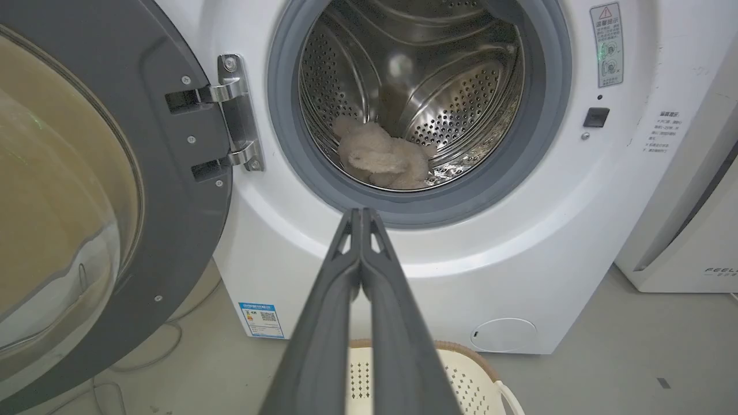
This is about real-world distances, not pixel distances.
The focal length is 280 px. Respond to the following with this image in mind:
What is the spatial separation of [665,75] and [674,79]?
0.47 inches

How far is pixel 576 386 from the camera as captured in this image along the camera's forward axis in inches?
19.82

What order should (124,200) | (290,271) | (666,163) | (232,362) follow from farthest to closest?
(232,362) > (290,271) > (666,163) > (124,200)

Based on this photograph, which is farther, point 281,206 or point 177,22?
point 281,206

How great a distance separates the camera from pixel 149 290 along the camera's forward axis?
1.026ft

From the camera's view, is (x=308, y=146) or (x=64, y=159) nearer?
(x=64, y=159)

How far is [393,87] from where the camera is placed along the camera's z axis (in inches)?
25.90

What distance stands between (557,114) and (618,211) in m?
0.158

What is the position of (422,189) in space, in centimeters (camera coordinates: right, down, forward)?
(9.5, -1.9, 46.7)

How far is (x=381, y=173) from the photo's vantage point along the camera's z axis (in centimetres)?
52.6

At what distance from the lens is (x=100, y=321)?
28.8 cm

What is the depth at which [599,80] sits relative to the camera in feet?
0.942

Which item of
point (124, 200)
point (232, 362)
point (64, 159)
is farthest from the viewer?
point (232, 362)

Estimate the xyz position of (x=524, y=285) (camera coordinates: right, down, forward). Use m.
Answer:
(0.246, 0.129, 0.429)

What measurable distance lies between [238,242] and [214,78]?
0.771ft

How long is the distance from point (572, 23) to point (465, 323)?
454mm

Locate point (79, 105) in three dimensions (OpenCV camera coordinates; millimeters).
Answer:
(-222, -75, 209)

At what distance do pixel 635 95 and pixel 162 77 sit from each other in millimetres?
471

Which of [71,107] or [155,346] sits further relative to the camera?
[155,346]

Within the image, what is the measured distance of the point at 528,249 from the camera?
389 millimetres

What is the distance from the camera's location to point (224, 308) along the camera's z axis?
67.4 cm

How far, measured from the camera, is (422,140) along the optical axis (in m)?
0.678

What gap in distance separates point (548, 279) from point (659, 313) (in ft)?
1.582
